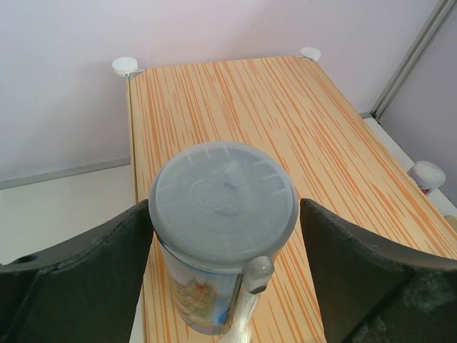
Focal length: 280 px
**Question:** If you moved straight from the lens to each object at the same pace, which trip, to the grey translucent lid seen at (x=224, y=201) or the white knob seen at (x=124, y=66), would be quicker?
(A) the white knob (B) the grey translucent lid
**Answer:** B

**Question:** Suppose we store range-from-camera for the grey translucent lid seen at (x=224, y=201) and the white knob seen at (x=124, y=66). Which gets the maximum of the two ranges, the grey translucent lid seen at (x=224, y=201) or the white knob seen at (x=124, y=66)?
(A) the grey translucent lid (B) the white knob
**Answer:** B

**Question:** If a sheet were pulled sideways across the picture so it covered the grey translucent lid seen at (x=224, y=201) before the white knob seen at (x=124, y=66), which side would it come from, left or right?
(A) left (B) right
**Answer:** B

**Question:** If the white knob seen at (x=124, y=66) were nudged toward the picture's centre line, which way would it travel, right or left?
(A) left (B) right
**Answer:** B

